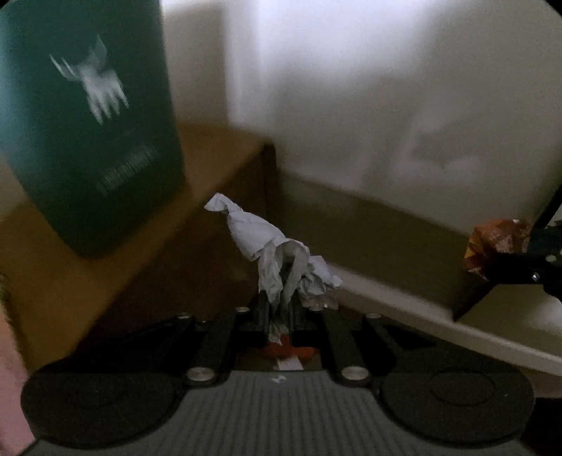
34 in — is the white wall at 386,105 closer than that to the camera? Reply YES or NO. YES
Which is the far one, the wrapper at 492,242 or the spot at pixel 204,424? The wrapper at 492,242 is further away.
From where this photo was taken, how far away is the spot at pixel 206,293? About 14.9 in.
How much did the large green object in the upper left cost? The photo doesn't show its price, so I can't tell.
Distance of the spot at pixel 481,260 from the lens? The spot at pixel 481,260 sits about 10.4 in away.
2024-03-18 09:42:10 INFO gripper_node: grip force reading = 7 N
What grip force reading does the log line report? 7 N
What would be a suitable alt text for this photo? A dim view past a dark gripper holding a crumpled, pale piece of material near a wall.
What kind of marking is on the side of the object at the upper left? A pale, animal-like figure
